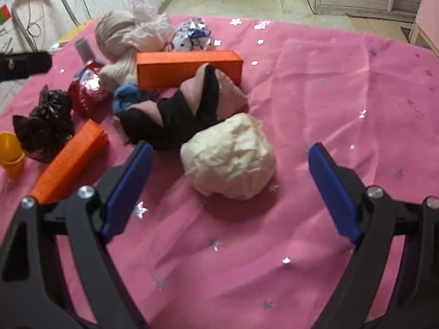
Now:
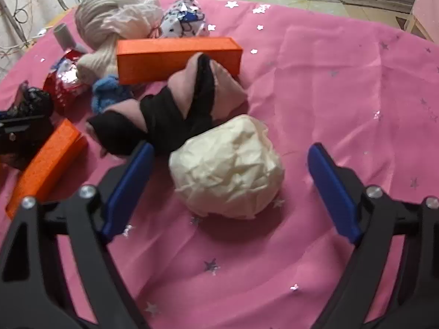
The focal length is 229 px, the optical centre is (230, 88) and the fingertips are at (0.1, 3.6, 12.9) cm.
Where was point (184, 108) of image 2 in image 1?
[193, 107]
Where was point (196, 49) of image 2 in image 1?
[204, 60]
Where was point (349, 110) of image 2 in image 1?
[337, 110]
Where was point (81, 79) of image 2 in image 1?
[103, 86]
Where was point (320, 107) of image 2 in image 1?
[311, 109]
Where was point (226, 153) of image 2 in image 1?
[227, 140]
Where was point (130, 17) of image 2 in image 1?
[146, 33]
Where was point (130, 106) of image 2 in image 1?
[149, 105]
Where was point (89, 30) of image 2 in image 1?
[109, 44]
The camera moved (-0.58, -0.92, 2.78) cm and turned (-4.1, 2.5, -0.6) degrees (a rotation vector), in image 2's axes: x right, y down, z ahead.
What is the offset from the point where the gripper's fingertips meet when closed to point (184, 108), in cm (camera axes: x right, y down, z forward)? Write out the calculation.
In image 1: (193, 107)
Lens distortion: small
With the camera's turn undone = (193, 107) rotated by (4.1, -2.5, 0.6) degrees = (183, 90)
Shift in y = 90 - 108 = -18 px
Pixels from centre = 90 - 88 = 2 px
Depth = (focal length * move down - pixels from centre * move ahead) / shift = (229 * (-0.92) - 2 * 2.78) / (-18) = (-210.68 - 5.56) / (-18) = -216.24 / (-18) = 12.0 cm
Right of the camera = (x - centre x) * depth / focal length = (184 - 230) * 12.0 / 229 = -2.4 cm
Down from the camera = (y - centre y) * depth / focal length = (108 - 88) * 12.0 / 229 = 1.0 cm
From the fingertips = (right, down, depth) - fingertips = (-2.4, 1.0, 12.0) - (0.1, 3.6, 12.9) = (-2.5, -2.6, -0.9) cm
Is that point where the fingertips would close? no
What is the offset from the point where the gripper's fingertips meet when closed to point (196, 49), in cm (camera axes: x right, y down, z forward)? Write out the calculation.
In image 1: (204, 60)
Lens distortion: small
With the camera's turn undone = (204, 60) rotated by (4.1, -2.5, 0.6) degrees = (194, 43)
Shift in y = 43 - 49 = -6 px, too small to triangulate
Estimated depth: about 15.6 cm
Right of the camera = (x - centre x) * depth / focal length = (196 - 230) * 15.6 / 229 = -2.3 cm
Down from the camera = (y - centre y) * depth / focal length = (49 - 88) * 15.6 / 229 = -2.7 cm
From the fingertips = (right, down, depth) - fingertips = (-2.3, -2.7, 15.6) - (0.1, 3.6, 12.9) = (-2.4, -6.3, 2.7) cm
Is that point where the fingertips would close? no
